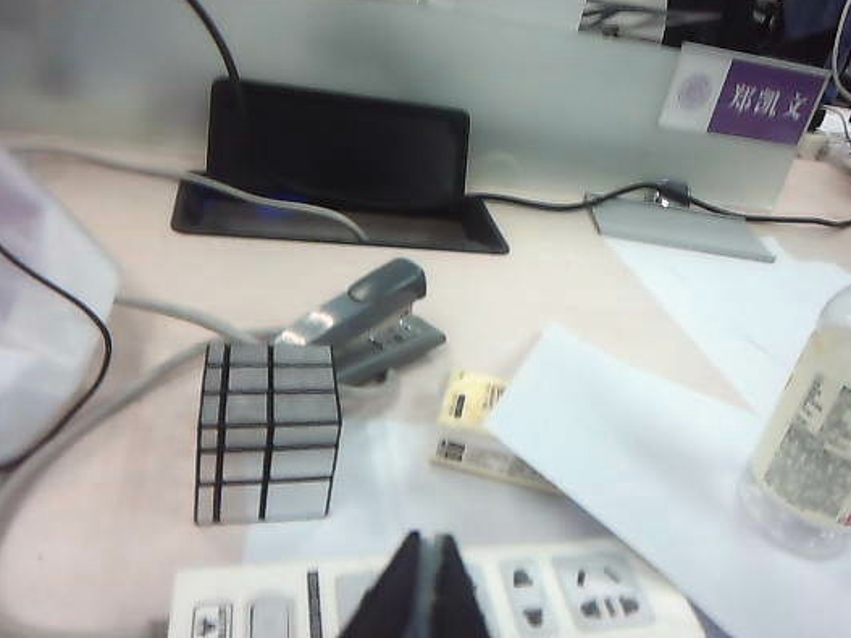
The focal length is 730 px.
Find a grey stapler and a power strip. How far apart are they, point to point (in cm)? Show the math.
Grey stapler: pixel (370, 327), depth ≈ 41.6 cm
Power strip: pixel (582, 588), depth ≈ 29.4 cm
Offset across the image ≈ 14.1 cm
Depth offset = 41.6 - 29.4 = 12.2 cm
Distance = √(offset across the image² + depth offset²) = √(14.1² + 12.2²) = 18.6 cm
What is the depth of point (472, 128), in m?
0.72
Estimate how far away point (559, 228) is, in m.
0.69
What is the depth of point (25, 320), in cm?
36.5
